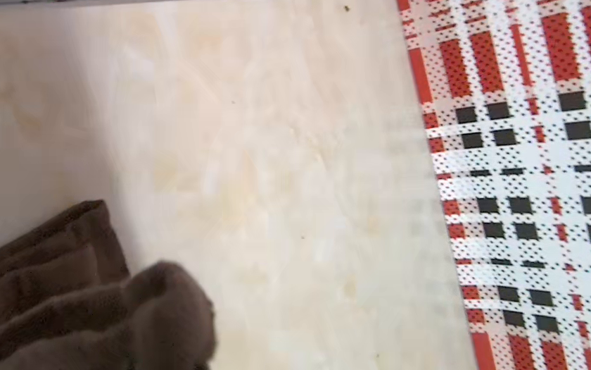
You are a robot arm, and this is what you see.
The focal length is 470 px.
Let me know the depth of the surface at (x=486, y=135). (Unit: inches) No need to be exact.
26 inches
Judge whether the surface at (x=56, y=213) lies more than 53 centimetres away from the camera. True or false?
false
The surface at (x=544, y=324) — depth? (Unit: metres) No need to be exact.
0.71 metres
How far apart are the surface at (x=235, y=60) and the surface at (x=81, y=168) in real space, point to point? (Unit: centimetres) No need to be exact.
15 centimetres
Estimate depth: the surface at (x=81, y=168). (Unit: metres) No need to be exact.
0.23 metres
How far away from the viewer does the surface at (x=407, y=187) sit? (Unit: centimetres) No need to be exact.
57 centimetres
